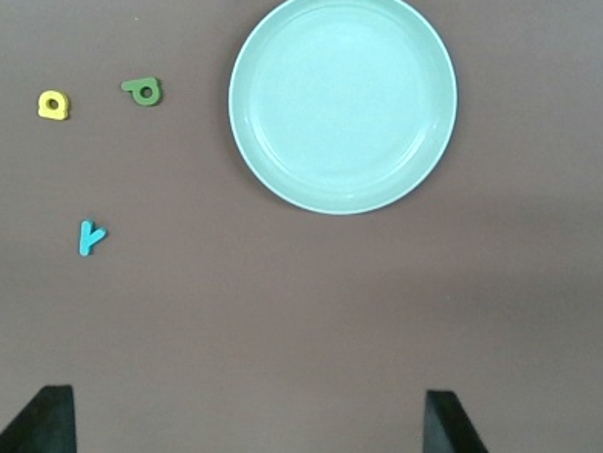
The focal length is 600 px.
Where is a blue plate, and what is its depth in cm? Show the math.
Location: (342, 91)
Opposite edges: (229, 100), (456, 100)
Apparent span = 456 - 229 = 227 px
True span ≈ 19.9 cm
Depth = focal length * true span / apparent span = 600 * 19.9 / 227 = 52.6 cm
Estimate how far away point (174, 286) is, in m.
0.584
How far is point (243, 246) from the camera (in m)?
0.574
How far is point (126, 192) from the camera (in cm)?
56.4
